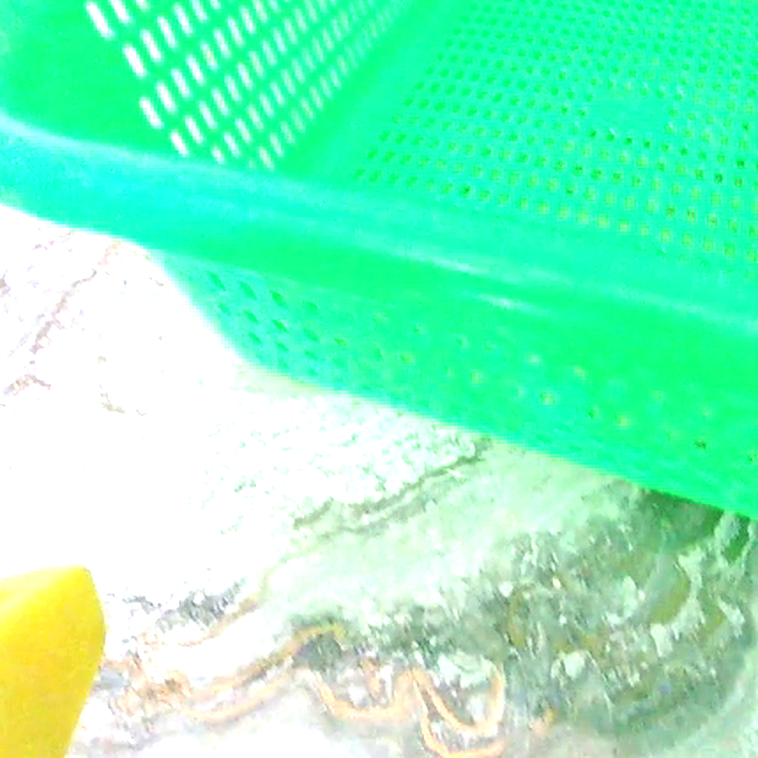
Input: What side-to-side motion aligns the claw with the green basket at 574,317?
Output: right by 16 mm
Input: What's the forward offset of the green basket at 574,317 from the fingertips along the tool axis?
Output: about 7 mm
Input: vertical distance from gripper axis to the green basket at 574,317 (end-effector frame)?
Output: up by 38 mm
